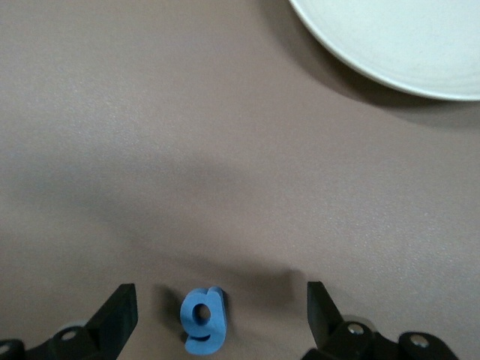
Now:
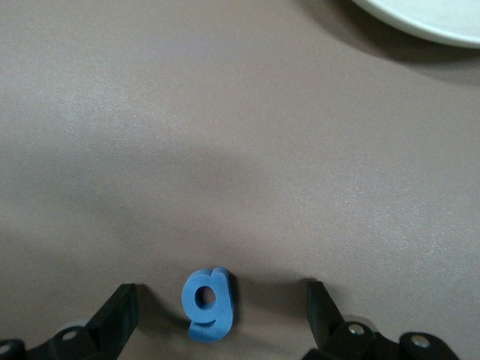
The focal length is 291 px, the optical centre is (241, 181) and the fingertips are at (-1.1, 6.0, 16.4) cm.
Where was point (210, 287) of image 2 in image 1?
[206, 305]
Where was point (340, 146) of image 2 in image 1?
[330, 167]
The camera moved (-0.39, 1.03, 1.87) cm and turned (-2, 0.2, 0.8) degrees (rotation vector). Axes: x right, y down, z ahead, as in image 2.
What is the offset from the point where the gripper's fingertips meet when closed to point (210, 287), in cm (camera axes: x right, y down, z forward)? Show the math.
Same point in image 1: (206, 305)
Lens distortion: small
With the camera's turn undone = (206, 305) rotated by (2, -0.2, -0.8) degrees = (207, 294)
Disparity in y = 294 - 287 = 7 px, too small to triangulate
Depth ≈ 14.0 cm
Right of the camera = (x - centre x) * depth / focal length = (210 - 241) * 14.0 / 291 = -1.5 cm
Down from the camera = (y - centre y) * depth / focal length = (287 - 181) * 14.0 / 291 = 5.1 cm
Offset = (right, down, depth) - fingertips = (-1.5, 5.1, 14.0) - (-1.1, 6.0, 16.4) = (-0.4, -0.9, -2.4) cm
Would closing now pinch that exact spot? maybe
